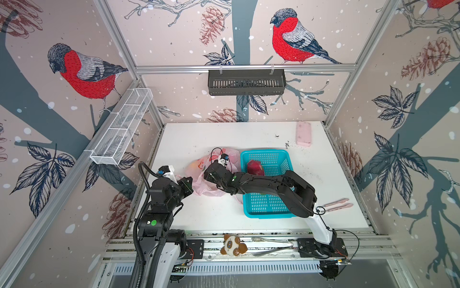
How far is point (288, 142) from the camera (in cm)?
114.1
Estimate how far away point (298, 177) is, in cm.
56.2
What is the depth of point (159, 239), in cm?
48.3
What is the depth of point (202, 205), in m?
0.874
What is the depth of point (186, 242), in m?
0.696
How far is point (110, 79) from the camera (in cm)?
81.6
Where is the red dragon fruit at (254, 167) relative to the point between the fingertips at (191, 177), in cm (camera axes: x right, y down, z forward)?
29.3, -1.8, 15.9
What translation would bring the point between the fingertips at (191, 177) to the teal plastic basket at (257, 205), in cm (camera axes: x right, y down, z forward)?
30.4, 16.1, 11.2
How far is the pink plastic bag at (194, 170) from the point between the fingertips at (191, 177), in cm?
17.4
